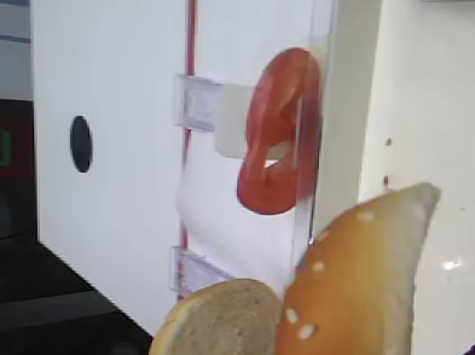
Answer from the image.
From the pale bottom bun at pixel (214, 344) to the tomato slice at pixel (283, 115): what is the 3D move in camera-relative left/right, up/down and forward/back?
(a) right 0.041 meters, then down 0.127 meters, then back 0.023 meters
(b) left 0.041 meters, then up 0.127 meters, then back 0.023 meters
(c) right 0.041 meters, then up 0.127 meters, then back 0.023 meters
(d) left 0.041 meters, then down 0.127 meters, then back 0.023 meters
(c) right 0.041 meters, then up 0.127 meters, then back 0.023 meters

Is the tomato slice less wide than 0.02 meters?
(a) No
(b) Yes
(a) No

